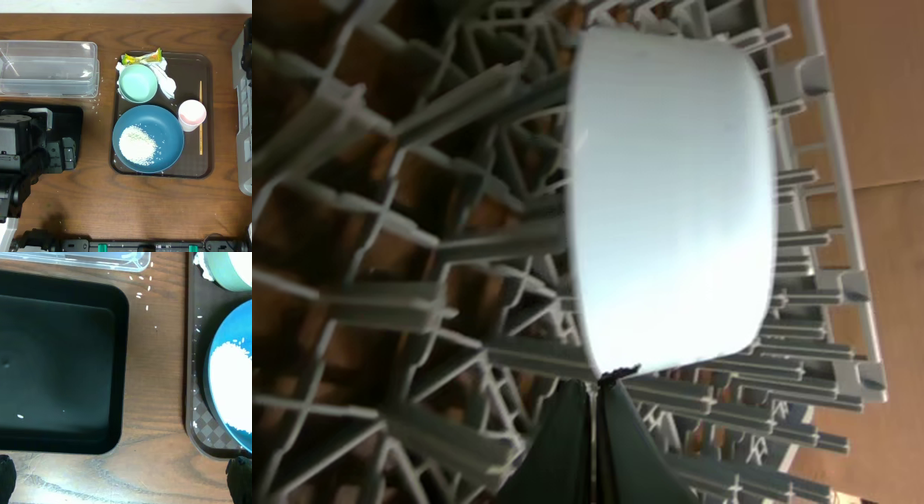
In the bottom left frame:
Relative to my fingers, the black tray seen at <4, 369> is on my left.
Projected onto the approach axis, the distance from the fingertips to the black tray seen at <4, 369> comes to 7.1 inches.
